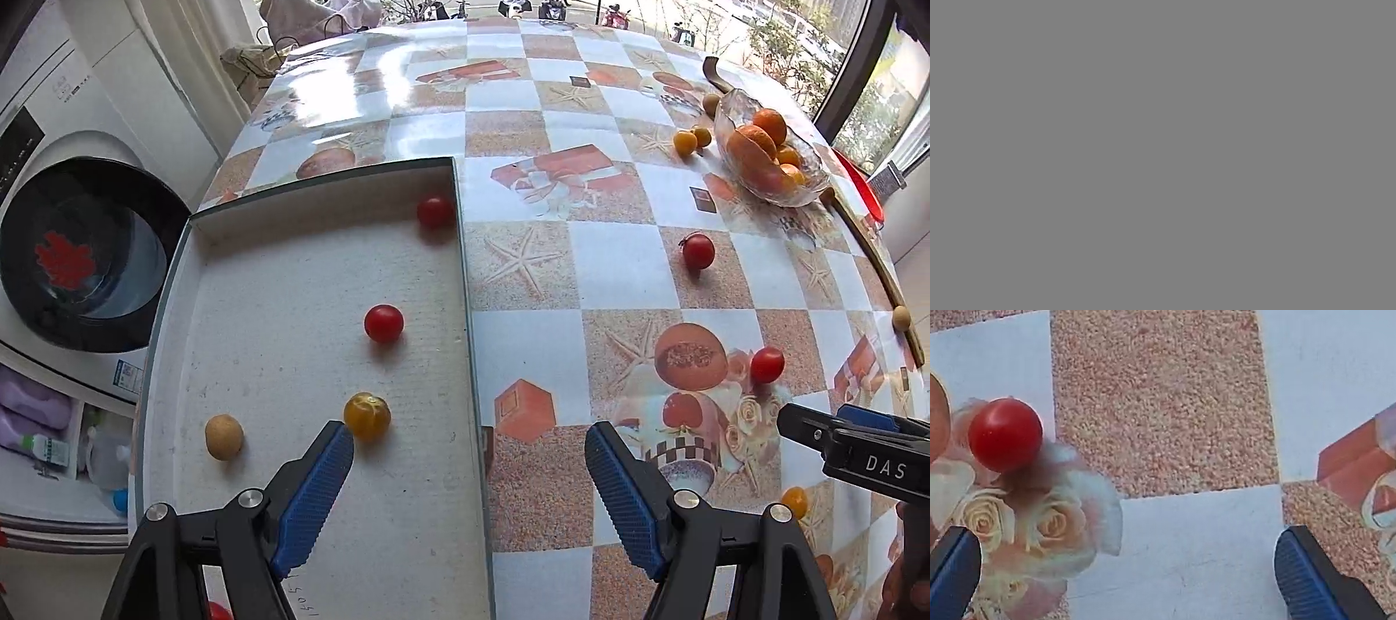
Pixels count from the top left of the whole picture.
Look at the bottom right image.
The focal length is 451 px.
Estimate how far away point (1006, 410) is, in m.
0.123
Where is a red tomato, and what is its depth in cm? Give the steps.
Location: (1005, 433)
Endpoints: (994, 400), (1015, 470)
Apparent size = √((1015 - 994)² + (470 - 400)²) = 73 px
Real size ≈ 2.1 cm
Depth = focal length · real size / apparent size = 451 · 2.1 / 73 = 13.0 cm
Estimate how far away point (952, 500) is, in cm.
14.1
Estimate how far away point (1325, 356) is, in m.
0.128
